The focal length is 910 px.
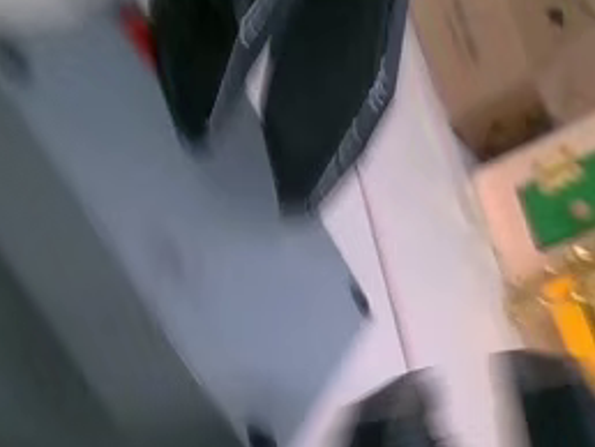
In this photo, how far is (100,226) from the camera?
0.354ft

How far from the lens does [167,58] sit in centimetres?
14.5

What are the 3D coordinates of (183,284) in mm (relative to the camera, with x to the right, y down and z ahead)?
(-14, 8, 116)

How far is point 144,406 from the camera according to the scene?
109 millimetres

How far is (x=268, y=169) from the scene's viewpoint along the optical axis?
16.3cm

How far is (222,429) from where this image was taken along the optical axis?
0.11 meters

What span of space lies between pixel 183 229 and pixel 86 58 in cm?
2.6

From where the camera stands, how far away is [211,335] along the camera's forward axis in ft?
0.38

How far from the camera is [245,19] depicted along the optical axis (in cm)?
14.1

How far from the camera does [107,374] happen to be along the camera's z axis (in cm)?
11.0

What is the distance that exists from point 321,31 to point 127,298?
0.09 m

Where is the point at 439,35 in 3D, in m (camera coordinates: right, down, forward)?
(0.088, -0.113, 0.569)

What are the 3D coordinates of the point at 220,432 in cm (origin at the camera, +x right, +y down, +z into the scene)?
(-0.9, 2.5, 10.7)

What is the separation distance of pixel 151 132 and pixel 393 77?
0.06 metres

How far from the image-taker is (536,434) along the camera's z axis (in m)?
0.09
